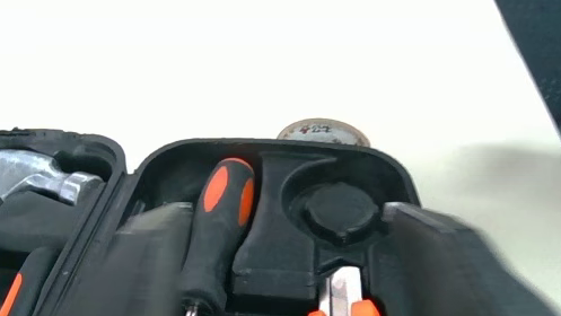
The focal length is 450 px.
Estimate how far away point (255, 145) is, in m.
0.237
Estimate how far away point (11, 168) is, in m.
0.242
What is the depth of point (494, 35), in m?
0.371
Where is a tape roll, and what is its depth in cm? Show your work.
Position in the image: (324, 131)
Edge pixels: (286, 127), (363, 134)
Apparent size = √((363 - 286)² + (134 - 127)²) = 77 px
True size ≈ 4.9 cm
Depth = focal length · true size / apparent size = 450 · 4.9 / 77 = 28.6 cm
